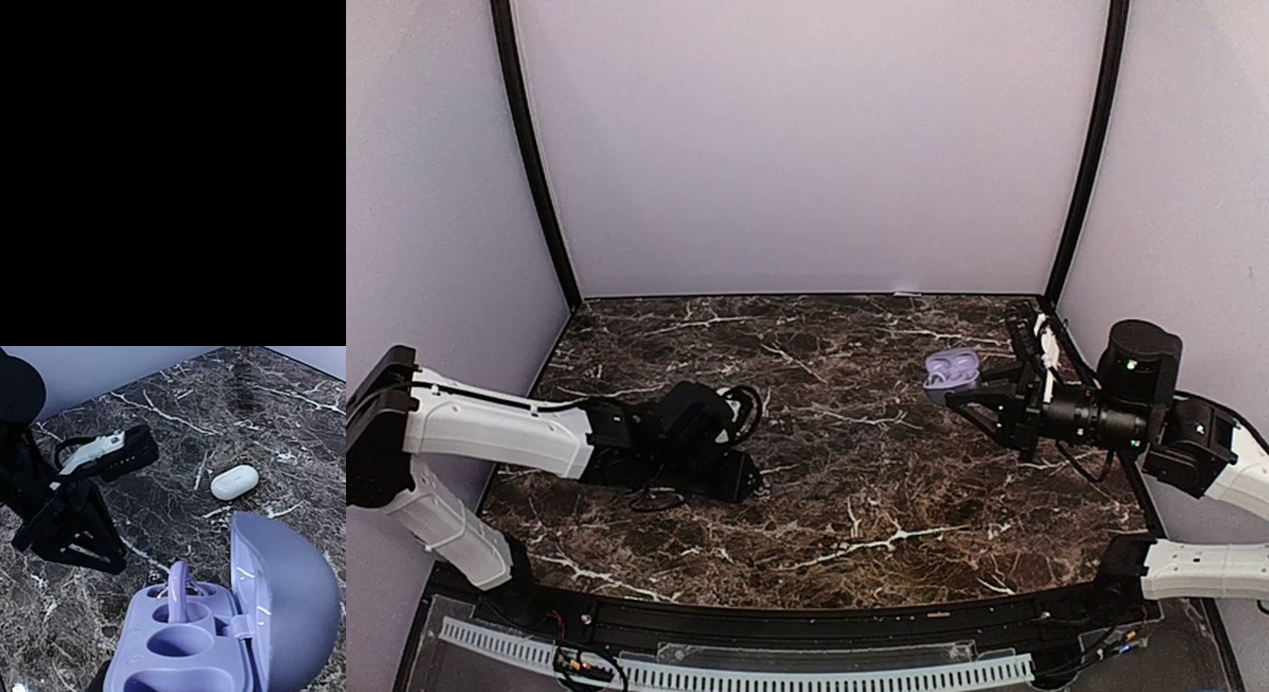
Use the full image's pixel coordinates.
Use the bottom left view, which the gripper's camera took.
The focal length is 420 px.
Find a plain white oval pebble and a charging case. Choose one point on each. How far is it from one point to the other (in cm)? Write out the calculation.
Plain white oval pebble: pixel (235, 483), depth ≈ 53.5 cm
Charging case: pixel (202, 662), depth ≈ 7.2 cm
Offset in the image plane ≈ 7.0 cm
Depth offset = 53.5 − 7.2 = 46.3 cm
Distance = √(offset in the image plane² + depth offset²) = √(7.0² + 46.3²) = 46.8 cm
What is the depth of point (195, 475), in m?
0.591
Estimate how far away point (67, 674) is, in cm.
37.4
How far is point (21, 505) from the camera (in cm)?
34.7
